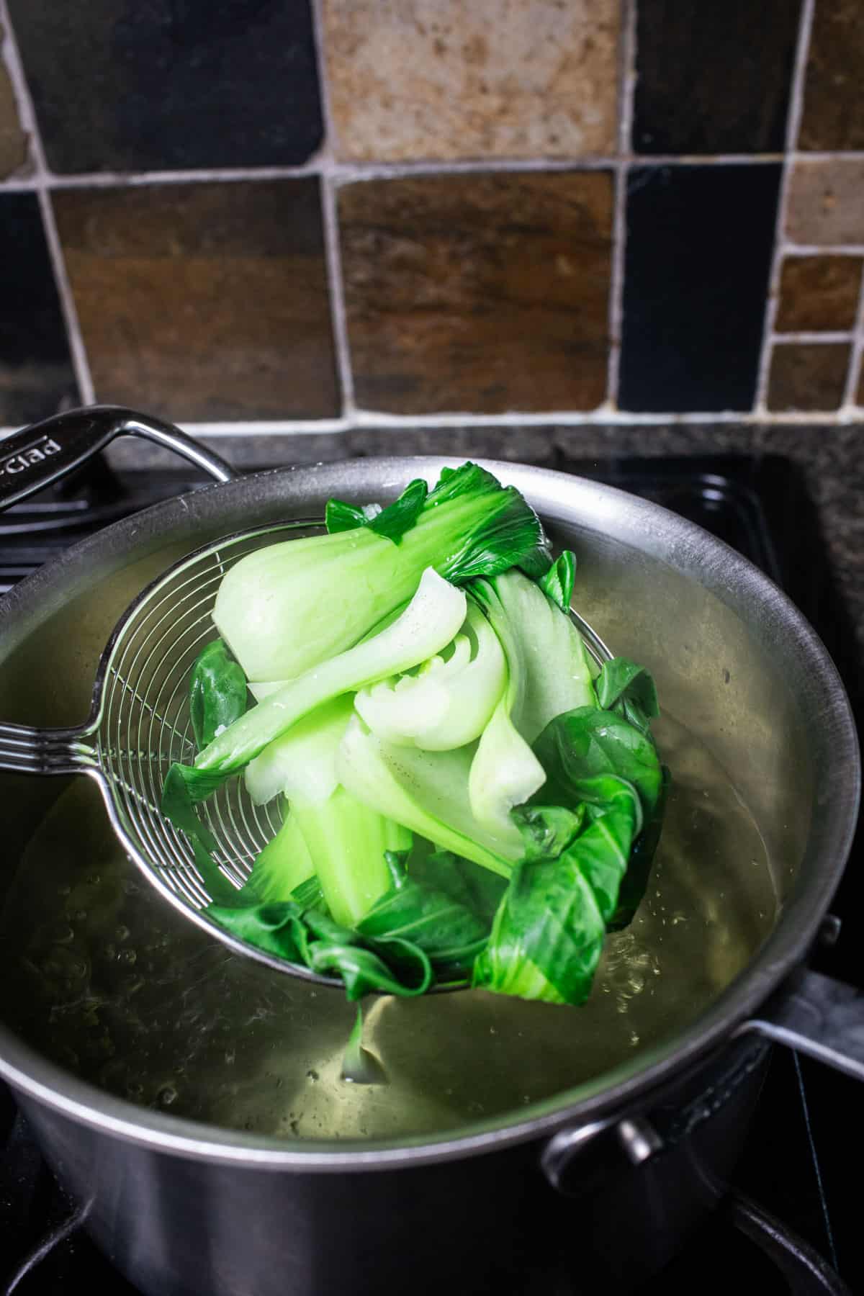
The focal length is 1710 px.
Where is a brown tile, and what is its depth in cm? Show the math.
Pixel: (204, 298)
Edges: (56, 210), (333, 369)
Span in the image = sqrt((333 - 56)^2 + (369 - 210)^2) = 319 px
Actual span ≈ 12.0 cm
Distance from the camera = focal length * actual span / span in the image = 1710 * 12.0 / 319 = 64.3 cm
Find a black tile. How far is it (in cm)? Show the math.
Pixel: (695, 285)
Edges: (677, 410), (710, 166)
Span in the image = sqrt((710 - 677)^2 + (410 - 166)^2) = 246 px
Actual span ≈ 9.1 cm
Distance from the camera = focal length * actual span / span in the image = 1710 * 9.1 / 246 = 63.3 cm
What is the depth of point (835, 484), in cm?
64.1
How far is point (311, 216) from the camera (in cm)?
62.4
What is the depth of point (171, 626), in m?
0.522
